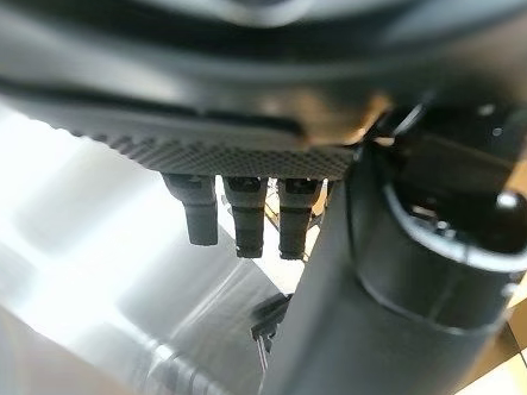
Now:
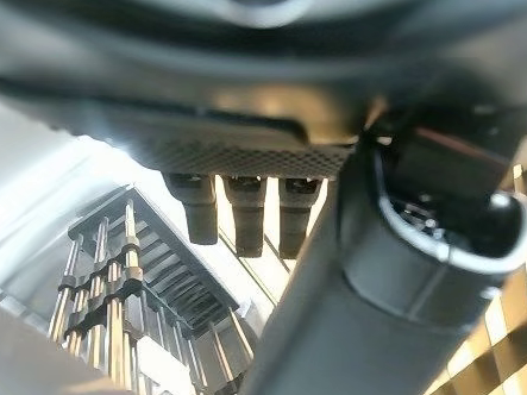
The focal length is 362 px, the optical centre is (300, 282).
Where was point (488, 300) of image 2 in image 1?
on the gripper
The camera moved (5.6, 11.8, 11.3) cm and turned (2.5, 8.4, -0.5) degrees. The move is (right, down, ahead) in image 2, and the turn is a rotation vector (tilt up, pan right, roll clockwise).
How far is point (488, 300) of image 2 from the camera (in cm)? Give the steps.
In image 1: it moves with the camera, so can't triangulate
Depth ≈ 5.5 cm
